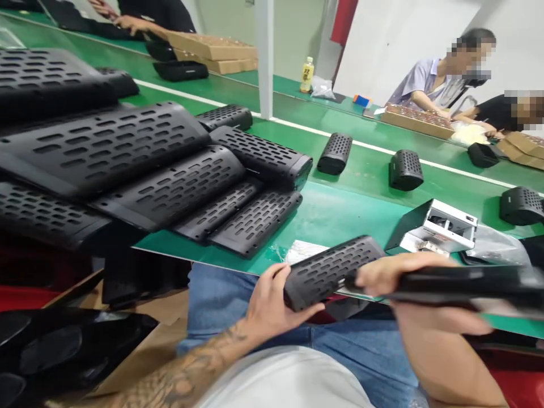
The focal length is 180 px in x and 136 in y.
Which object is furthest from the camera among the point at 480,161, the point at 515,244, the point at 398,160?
the point at 480,161

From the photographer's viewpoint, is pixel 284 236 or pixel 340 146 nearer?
pixel 284 236

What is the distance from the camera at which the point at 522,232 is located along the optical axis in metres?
0.438

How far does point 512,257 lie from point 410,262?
2.026 feet

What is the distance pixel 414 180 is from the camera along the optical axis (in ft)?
1.748

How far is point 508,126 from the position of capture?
778mm

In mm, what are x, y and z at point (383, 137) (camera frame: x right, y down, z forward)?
(816, -673, 1178)

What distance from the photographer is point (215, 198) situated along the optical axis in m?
0.416

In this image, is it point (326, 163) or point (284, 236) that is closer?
point (284, 236)

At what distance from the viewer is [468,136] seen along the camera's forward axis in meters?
0.859

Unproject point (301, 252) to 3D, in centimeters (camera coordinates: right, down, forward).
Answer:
(7.3, 16.1, 44.1)

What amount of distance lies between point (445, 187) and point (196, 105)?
3.842ft

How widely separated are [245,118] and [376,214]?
0.690 metres

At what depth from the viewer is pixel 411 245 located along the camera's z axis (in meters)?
0.356

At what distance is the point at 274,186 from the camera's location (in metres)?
0.464

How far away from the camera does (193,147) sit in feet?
1.236

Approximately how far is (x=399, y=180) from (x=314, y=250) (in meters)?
0.462

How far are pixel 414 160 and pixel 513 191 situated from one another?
1.785ft

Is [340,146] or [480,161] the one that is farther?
[480,161]

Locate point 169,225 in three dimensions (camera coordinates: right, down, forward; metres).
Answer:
(-0.172, 0.053, 0.386)

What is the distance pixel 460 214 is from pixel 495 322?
421 mm

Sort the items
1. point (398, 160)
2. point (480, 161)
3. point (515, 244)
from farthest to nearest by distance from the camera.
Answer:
point (480, 161), point (398, 160), point (515, 244)

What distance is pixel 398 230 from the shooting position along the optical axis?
0.461 meters
